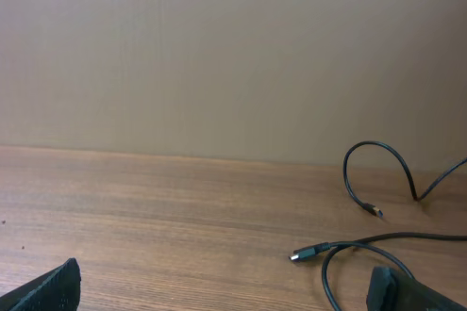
Horizontally, the small plug at pixel (304,253) is offset from the gripper to the right.
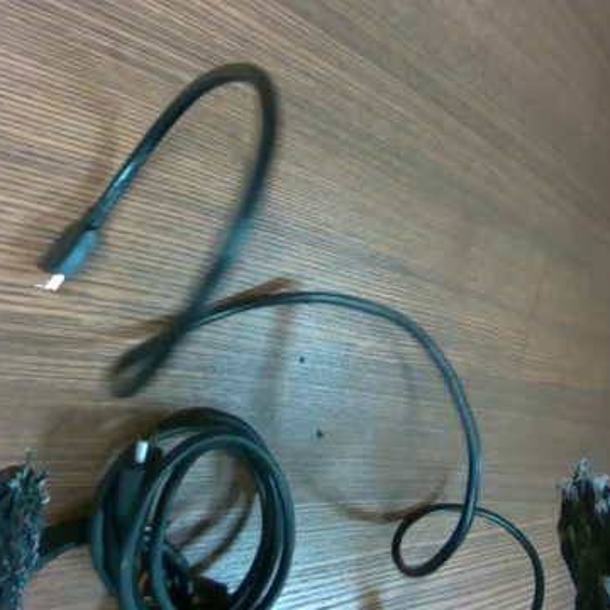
Horizontally, the small plug at pixel (68,253) is offset from the gripper to the left.
